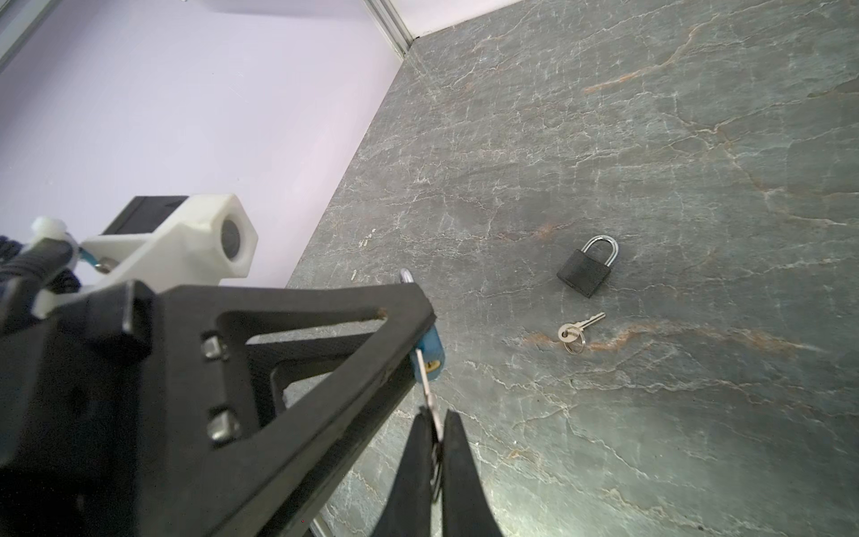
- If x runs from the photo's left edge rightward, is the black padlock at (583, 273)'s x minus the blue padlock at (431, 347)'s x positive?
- Yes
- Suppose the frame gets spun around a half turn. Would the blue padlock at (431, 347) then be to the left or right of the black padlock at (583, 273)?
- Right
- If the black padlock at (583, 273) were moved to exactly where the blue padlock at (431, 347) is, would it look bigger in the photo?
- Yes
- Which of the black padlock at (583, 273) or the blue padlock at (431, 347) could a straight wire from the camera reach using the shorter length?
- The blue padlock
